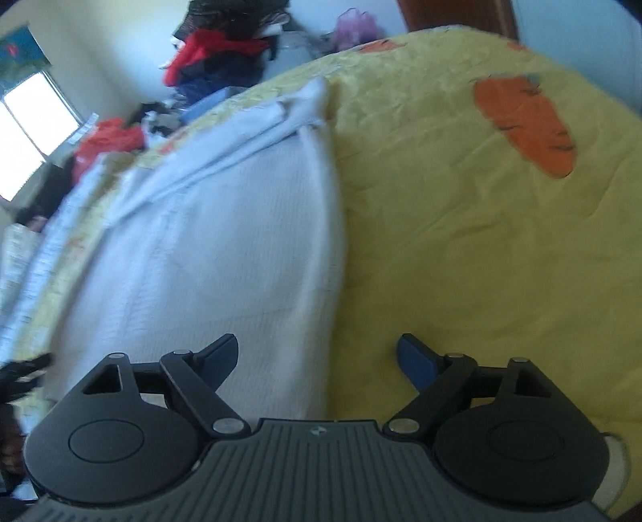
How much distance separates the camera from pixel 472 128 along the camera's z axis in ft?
0.754

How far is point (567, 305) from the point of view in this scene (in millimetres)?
117

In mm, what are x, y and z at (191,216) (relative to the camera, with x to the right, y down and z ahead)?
(-151, -63, 329)

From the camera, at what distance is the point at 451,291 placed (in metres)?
0.155

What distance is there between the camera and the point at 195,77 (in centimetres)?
139.5

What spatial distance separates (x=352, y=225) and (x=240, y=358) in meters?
0.121

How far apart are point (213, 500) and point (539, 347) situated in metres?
0.148

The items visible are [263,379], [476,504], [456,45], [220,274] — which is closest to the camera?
[476,504]

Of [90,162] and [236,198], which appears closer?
[236,198]

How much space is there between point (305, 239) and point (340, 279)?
0.192 feet

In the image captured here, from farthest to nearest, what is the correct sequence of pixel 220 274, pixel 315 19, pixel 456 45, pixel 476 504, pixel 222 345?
1. pixel 315 19
2. pixel 456 45
3. pixel 220 274
4. pixel 222 345
5. pixel 476 504

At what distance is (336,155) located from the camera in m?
0.280

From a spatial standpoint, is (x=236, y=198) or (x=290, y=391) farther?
(x=236, y=198)

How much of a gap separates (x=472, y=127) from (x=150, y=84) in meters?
2.932

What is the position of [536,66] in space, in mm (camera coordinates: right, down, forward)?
(308, -287, 260)

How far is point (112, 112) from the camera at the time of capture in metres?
2.036

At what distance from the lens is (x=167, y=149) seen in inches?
25.25

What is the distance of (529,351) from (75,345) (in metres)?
0.463

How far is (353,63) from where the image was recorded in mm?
498

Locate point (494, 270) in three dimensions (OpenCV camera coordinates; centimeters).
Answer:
(10.1, 0.0, 15.0)

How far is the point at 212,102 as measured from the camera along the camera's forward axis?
843 millimetres

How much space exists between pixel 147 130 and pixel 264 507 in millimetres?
1121

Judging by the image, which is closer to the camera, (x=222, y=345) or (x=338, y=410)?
(x=222, y=345)
